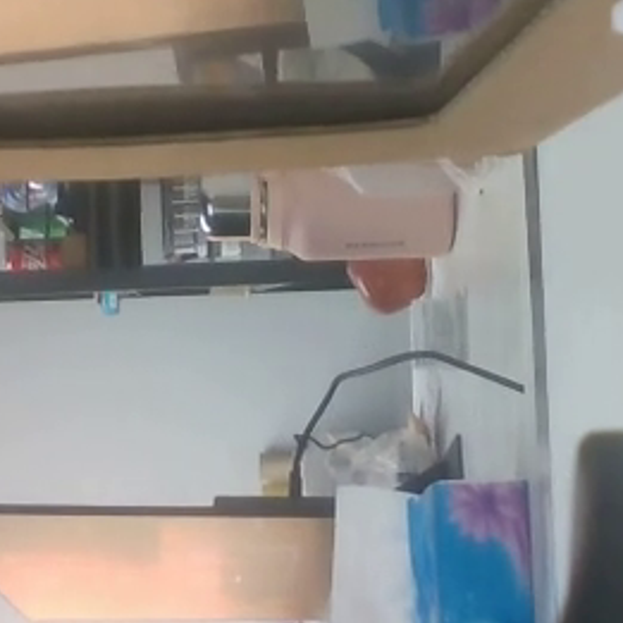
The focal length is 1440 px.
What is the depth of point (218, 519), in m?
1.039
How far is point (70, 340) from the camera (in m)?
3.084
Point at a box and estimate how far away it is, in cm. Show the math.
Pixel: (469, 526)
Edges: (417, 591), (531, 584)
Apparent size = sqrt((531 - 417)^2 + (591 - 584)^2) = 114 px
Actual size ≈ 7.5 cm
Distance from the camera = focal length * actual size / apparent size = 1440 * 7.5 / 114 = 94.7 cm
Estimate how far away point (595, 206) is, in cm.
77.3
